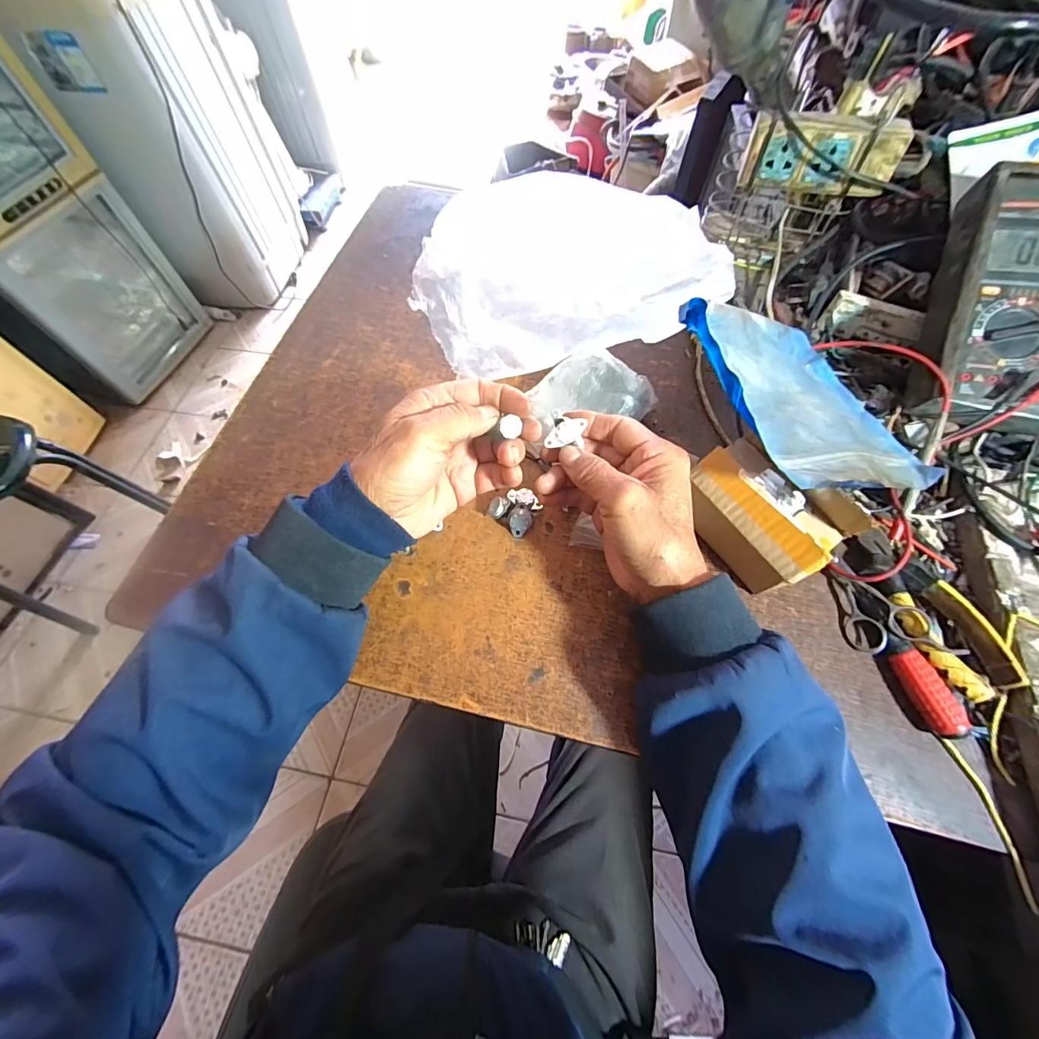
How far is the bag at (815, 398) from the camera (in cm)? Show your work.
Edge pixels: (692, 298), (883, 488)
Actual size ≈ 21.6 cm
Size in the image = √((883 - 692)² + (488 - 298)²) = 269 px
Focal length ≈ 440 px
Distance from the camera = focal length × actual size / size in the image = 440 × 21.6 / 269 = 35.3 cm
